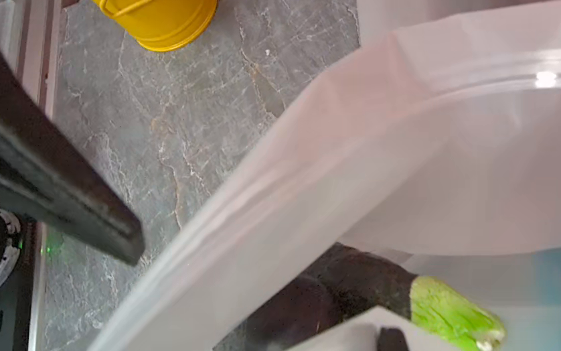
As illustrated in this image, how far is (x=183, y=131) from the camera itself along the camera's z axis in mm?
423

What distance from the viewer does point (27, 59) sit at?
1.755 ft

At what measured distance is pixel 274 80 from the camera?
401mm

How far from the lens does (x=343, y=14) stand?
0.39m

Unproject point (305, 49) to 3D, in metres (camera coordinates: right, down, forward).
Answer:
(0.024, -0.105, 0.398)

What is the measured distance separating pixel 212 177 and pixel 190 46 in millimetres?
133

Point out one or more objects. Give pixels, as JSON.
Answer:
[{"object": "dark eggplant", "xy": [368, 301]}]

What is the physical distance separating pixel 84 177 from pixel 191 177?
305mm

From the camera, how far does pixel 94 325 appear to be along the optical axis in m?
0.40

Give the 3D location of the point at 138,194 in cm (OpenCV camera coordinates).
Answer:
(-11.3, 1.1, 42.1)

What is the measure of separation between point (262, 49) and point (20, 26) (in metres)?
0.31

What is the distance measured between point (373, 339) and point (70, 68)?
486mm

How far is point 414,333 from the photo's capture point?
186 mm

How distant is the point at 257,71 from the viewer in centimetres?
41.1

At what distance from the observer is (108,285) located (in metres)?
0.41
